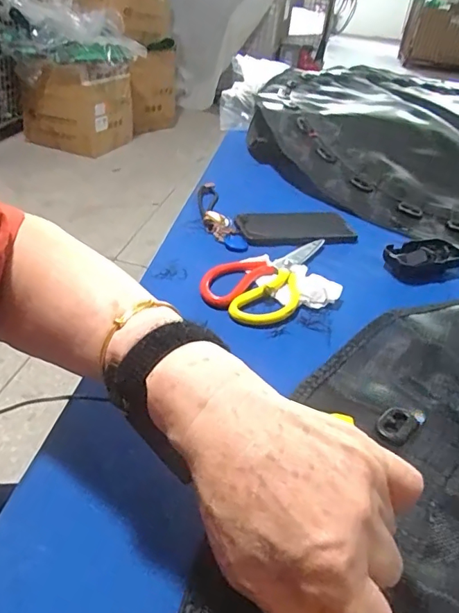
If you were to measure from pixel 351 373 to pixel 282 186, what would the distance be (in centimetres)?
49.4

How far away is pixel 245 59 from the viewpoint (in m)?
1.27

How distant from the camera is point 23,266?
0.32 m

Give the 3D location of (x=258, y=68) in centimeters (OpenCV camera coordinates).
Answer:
(7.9, -65.3, 127.0)

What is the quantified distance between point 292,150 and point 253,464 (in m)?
0.70

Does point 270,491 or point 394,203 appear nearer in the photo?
point 270,491

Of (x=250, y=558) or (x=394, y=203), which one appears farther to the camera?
(x=394, y=203)

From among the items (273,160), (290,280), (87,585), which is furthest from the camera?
(273,160)

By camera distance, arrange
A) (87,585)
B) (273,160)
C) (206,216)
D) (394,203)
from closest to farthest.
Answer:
1. (87,585)
2. (206,216)
3. (394,203)
4. (273,160)

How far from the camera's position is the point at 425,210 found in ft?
2.60

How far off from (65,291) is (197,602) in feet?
0.65

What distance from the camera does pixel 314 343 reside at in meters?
0.50

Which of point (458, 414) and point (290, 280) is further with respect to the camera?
point (290, 280)

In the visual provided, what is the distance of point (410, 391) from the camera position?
45.0 cm

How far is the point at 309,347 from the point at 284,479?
0.26 meters

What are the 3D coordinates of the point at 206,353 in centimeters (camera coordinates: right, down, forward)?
(-1.3, 2.5, 27.5)

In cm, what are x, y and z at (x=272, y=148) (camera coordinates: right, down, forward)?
(8.0, -29.6, 87.8)

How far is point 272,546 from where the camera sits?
9.16 inches

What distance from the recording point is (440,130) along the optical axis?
3.313 ft

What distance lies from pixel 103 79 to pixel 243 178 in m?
2.07

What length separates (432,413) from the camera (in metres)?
0.43

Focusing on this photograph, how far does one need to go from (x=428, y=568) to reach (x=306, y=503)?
0.15 m

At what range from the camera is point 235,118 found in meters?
1.10
